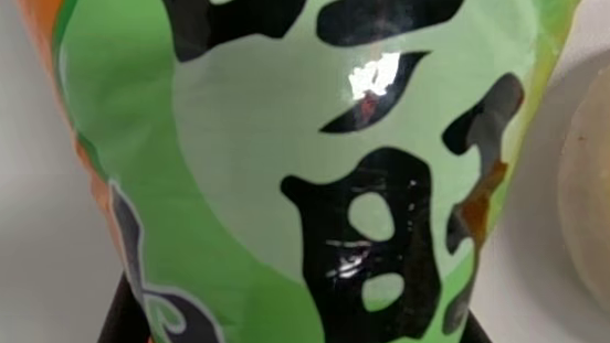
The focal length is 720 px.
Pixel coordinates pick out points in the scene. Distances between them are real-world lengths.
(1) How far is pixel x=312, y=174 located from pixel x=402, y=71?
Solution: 12 mm
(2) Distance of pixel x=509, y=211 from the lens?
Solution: 161 mm
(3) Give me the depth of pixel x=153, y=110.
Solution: 64 mm
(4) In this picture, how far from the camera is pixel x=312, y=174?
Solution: 63 mm
